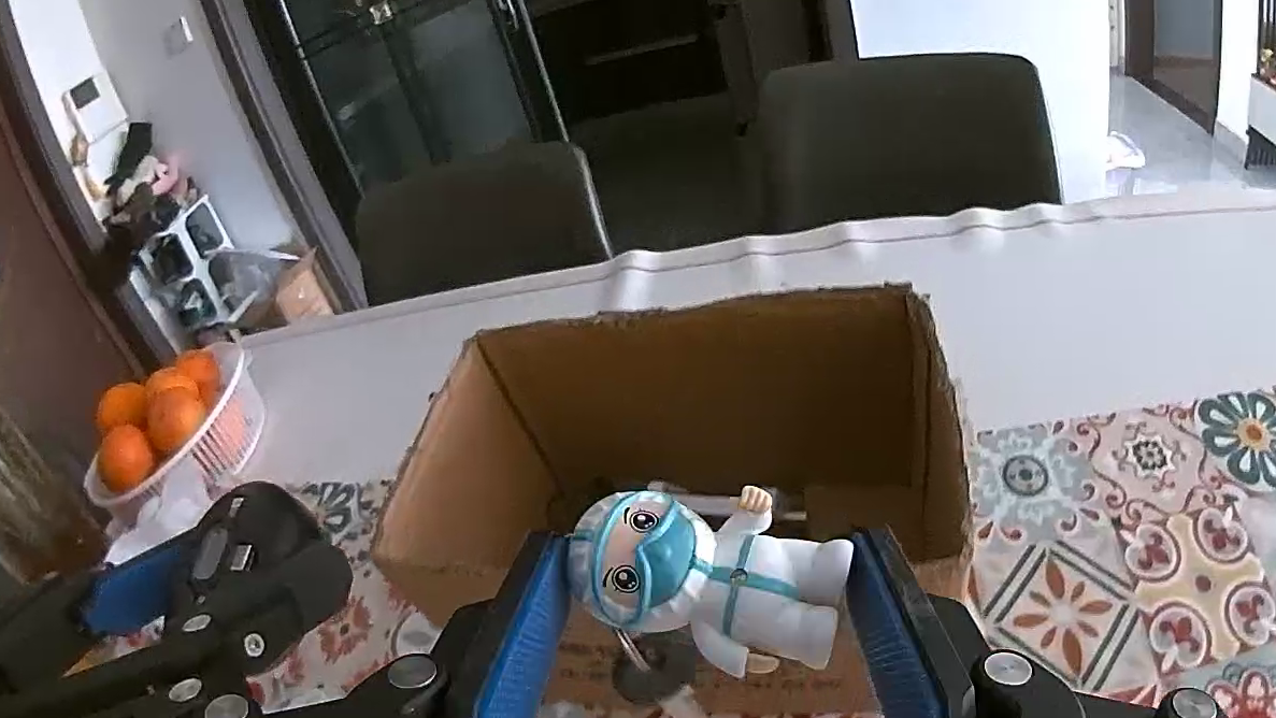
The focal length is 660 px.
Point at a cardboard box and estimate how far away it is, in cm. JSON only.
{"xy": [823, 396], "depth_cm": 34.2}
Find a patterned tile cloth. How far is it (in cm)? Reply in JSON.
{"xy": [1181, 551], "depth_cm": 30.3}
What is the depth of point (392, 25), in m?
1.383
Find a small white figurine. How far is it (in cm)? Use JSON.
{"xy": [650, 565], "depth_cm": 10.7}
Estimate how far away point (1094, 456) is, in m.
0.372
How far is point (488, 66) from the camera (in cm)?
145.8
